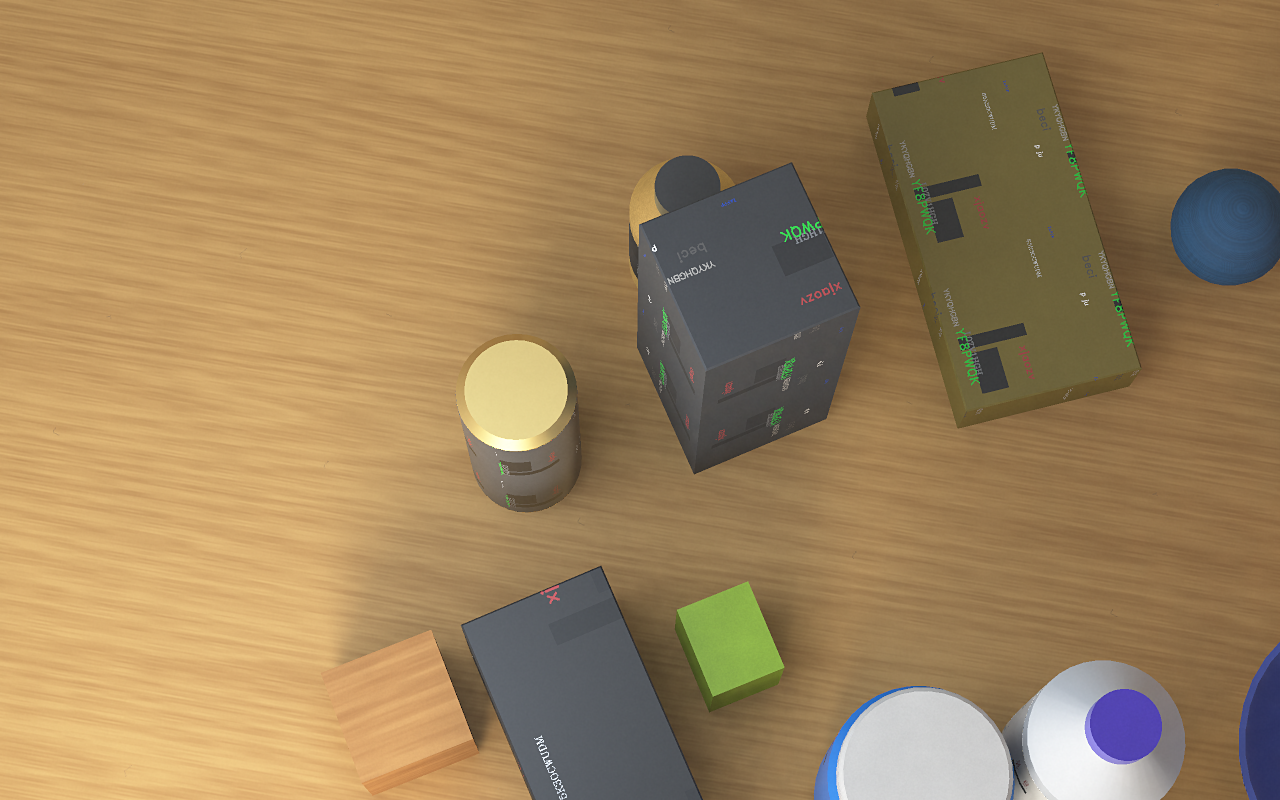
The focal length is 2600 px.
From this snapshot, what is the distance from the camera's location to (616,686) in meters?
1.155

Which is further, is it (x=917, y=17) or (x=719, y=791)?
(x=917, y=17)

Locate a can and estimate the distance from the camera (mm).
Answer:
(521,421), 1127 mm

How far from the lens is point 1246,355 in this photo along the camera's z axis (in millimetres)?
1276

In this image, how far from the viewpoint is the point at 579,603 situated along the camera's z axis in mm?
1165

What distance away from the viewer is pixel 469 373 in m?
1.133

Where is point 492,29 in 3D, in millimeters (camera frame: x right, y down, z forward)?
(-75, -188, 1317)

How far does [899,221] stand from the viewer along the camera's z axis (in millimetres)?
1285

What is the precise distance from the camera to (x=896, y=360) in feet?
4.182

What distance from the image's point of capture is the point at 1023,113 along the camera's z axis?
1271 millimetres

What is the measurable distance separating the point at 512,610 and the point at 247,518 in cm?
16.3

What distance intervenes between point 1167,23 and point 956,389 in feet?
0.763

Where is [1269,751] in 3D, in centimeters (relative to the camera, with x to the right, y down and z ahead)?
(29.4, 16.4, 121.5)

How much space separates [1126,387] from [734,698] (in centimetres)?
24.8

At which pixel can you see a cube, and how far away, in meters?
(399, 713), 1.176 meters

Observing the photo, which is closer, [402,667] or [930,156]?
[402,667]

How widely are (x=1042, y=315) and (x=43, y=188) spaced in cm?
49.6

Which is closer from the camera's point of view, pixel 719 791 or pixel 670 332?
pixel 670 332

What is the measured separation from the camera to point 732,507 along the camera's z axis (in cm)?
125.5
